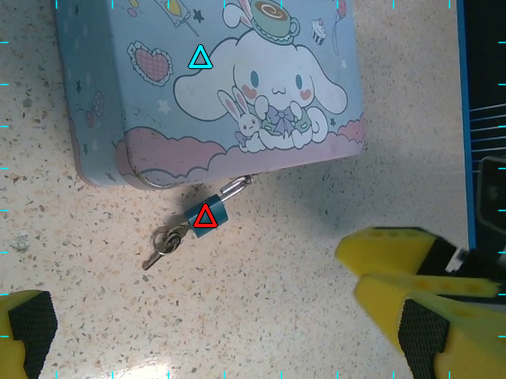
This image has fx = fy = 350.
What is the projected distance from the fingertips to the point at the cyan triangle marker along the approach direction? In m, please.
0.094 metres
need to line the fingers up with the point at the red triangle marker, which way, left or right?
Left
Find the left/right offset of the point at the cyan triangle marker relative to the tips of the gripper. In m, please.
Left 0.011 metres
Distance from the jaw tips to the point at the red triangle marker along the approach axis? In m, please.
0.121 metres
